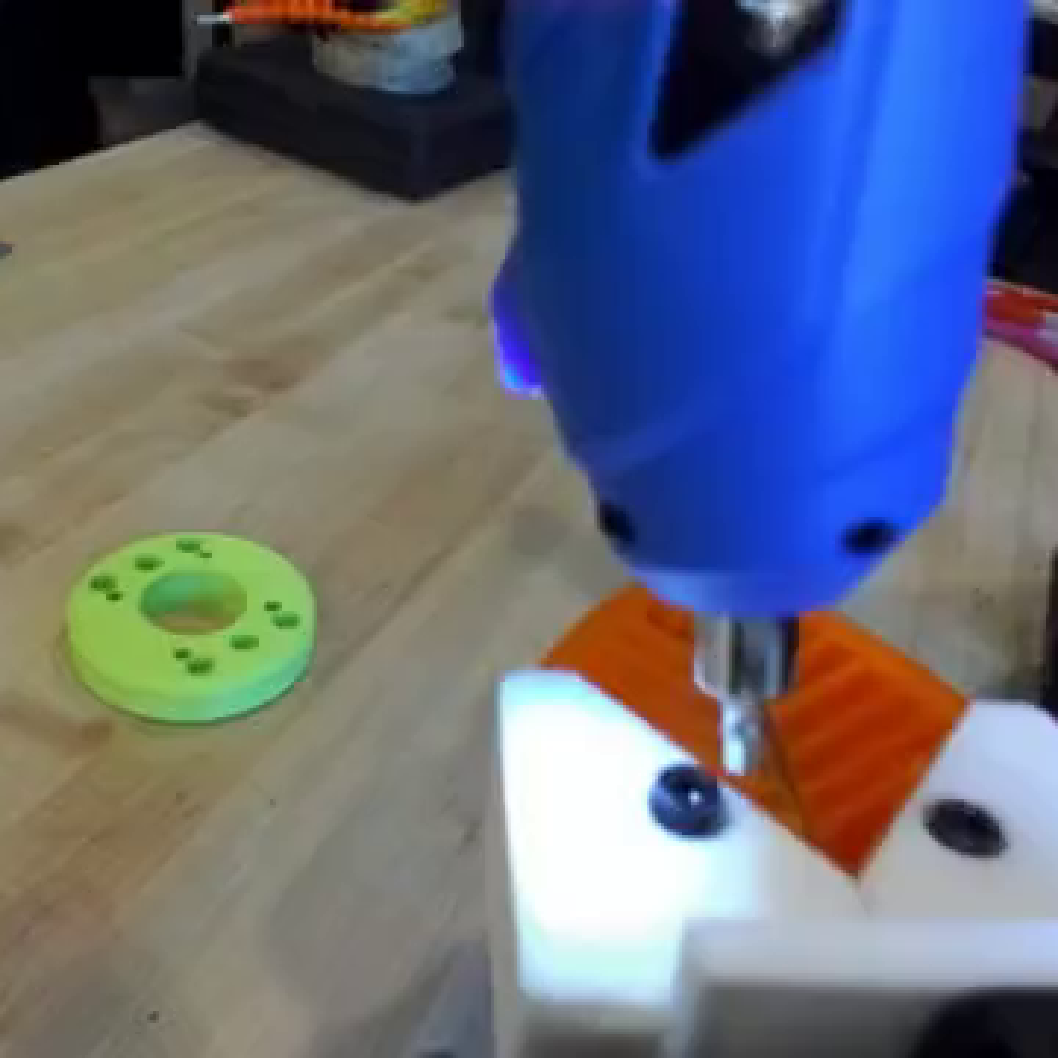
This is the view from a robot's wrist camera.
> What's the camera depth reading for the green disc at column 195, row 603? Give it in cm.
Approximately 40.9 cm.
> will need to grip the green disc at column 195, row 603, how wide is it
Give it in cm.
Approximately 8.6 cm.
